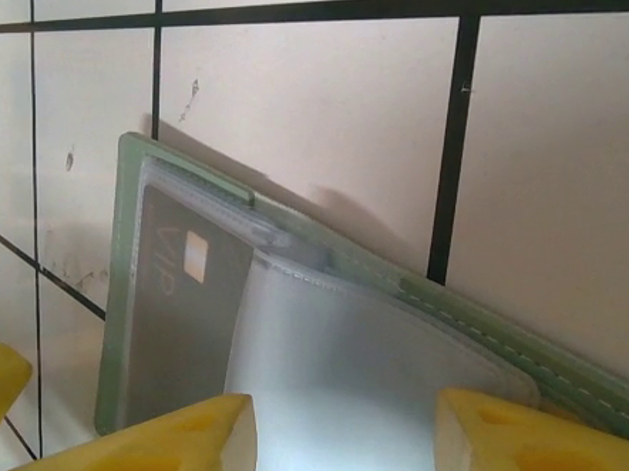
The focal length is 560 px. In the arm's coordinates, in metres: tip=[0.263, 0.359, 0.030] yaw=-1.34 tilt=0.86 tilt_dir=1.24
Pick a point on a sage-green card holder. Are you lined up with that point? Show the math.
Sage-green card holder: at (130, 236)
Going straight down, the gripper lands at: (380, 405)
Gap right in the image ~ -0.093 m
Gap up in the image ~ 0.026 m
Image right, in the arm's axes = (cos(yaw), sin(yaw)) = (cos(-1.34), sin(-1.34)) = (0.229, -0.973)
Image up, in the arm's axes = (-sin(yaw), cos(yaw)) = (0.973, 0.229)
Move = gap right * image right + gap up * image up = -0.093 * (0.229, -0.973) + 0.026 * (0.973, 0.229) = (0.004, 0.096) m
New position = tip + move = (0.263, 0.359) + (0.004, 0.096) = (0.267, 0.455) m
Length of the move = sqrt(0.004**2 + 0.096**2) = 0.096 m
Lined up (within 0.02 m)? 0.096 >= 0.02, so no
